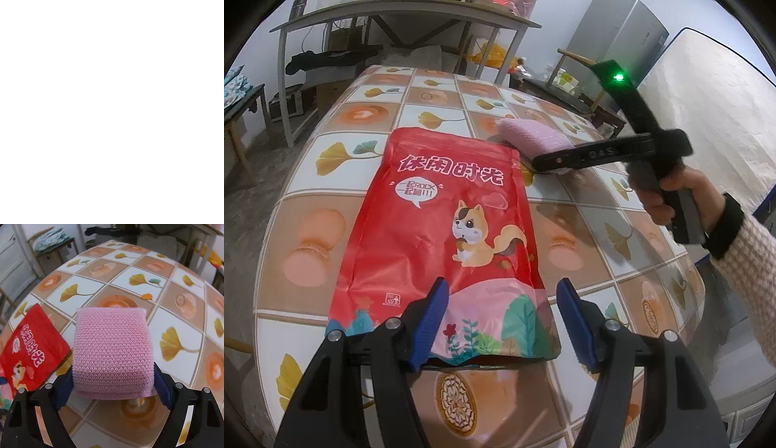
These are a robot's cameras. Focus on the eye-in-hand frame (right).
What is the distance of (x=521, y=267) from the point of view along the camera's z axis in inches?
5.36

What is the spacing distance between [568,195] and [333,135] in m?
0.281

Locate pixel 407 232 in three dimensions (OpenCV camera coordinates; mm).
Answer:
(-56, 0, 121)

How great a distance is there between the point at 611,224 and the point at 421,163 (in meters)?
0.223

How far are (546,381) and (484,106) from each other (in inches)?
15.18

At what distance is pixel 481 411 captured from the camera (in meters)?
0.087

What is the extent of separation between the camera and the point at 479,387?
97mm

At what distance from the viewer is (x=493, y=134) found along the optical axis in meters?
0.267

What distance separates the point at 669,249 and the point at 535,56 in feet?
7.312

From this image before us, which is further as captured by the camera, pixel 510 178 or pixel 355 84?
pixel 355 84

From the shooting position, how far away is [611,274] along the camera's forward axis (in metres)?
0.189

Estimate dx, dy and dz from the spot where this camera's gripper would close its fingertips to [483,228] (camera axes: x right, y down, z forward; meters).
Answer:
(-0.011, -0.037, 0.011)

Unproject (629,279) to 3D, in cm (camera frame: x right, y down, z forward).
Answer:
(13.8, 5.1, 19.4)

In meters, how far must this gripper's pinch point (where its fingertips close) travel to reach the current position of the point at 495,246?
0.026

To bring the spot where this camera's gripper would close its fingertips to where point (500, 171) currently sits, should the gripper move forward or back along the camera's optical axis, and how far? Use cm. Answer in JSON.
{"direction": "forward", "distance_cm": 5.0}

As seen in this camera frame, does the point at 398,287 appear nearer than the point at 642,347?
No

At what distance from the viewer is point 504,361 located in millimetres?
111

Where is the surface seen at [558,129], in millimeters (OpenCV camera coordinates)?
(117, -205, 380)

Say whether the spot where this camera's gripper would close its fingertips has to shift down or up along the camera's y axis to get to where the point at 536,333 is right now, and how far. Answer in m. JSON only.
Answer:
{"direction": "down", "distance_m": 0.024}

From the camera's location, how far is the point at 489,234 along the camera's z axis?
14.0 centimetres

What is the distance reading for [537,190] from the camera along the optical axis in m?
0.222

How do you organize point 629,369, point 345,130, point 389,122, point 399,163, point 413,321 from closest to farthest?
point 629,369, point 413,321, point 399,163, point 345,130, point 389,122

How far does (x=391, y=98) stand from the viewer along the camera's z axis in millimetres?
250

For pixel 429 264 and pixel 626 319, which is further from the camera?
pixel 626 319

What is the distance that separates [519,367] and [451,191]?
126 millimetres

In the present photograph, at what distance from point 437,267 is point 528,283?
57 millimetres

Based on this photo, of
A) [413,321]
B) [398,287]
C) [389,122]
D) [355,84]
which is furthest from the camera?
[355,84]
